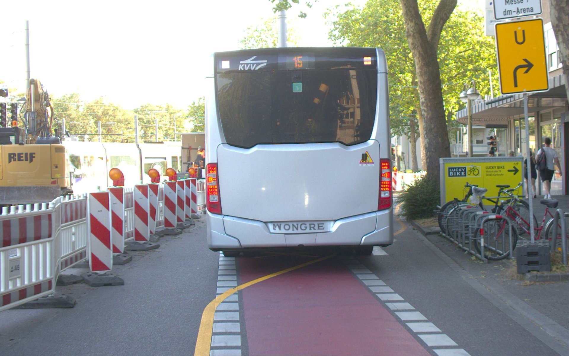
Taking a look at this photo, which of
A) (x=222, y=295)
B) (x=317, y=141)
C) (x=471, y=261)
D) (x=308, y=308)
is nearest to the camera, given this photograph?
(x=308, y=308)

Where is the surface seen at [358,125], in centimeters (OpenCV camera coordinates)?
(98, -63, 1308)

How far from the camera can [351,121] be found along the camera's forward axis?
42.9 ft

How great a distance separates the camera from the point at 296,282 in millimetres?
13028

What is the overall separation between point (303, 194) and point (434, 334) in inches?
171

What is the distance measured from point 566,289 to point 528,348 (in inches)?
161

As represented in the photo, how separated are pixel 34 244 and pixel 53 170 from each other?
2209 cm

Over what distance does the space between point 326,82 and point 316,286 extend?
102 inches

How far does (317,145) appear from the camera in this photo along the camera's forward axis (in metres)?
13.1

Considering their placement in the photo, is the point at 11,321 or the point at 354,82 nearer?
the point at 11,321

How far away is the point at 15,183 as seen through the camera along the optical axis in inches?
1246

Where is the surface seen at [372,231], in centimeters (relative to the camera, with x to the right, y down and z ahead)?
(116, 73, 1310)

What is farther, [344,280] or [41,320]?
[344,280]

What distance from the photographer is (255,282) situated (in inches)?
519

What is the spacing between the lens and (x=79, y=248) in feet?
45.9

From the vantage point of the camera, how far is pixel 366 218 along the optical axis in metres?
13.1

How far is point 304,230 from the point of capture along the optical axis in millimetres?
13062

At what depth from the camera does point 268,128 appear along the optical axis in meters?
13.1

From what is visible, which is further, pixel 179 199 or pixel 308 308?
pixel 179 199

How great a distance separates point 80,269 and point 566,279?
22.9 feet

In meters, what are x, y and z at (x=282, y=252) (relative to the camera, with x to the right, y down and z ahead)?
(0.00, 1.05, 13.75)

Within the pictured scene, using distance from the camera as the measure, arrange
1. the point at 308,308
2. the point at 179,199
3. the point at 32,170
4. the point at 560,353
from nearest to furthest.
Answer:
the point at 560,353 < the point at 308,308 < the point at 179,199 < the point at 32,170

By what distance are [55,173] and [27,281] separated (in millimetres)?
22237
